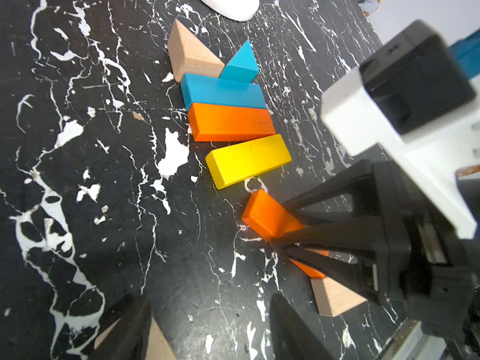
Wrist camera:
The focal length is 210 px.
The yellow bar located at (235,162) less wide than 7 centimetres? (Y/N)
Y
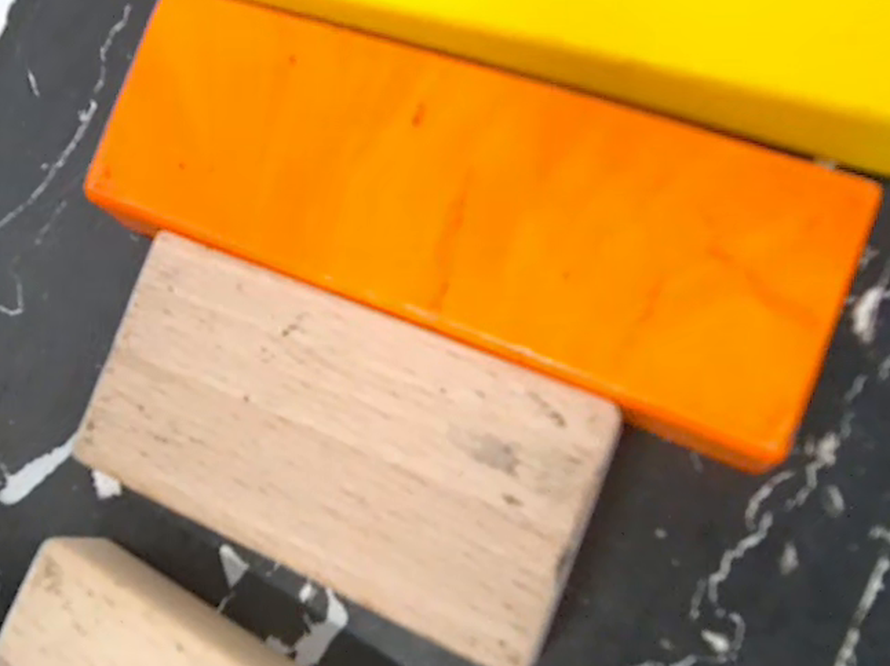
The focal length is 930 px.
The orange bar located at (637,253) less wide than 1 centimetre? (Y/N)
N
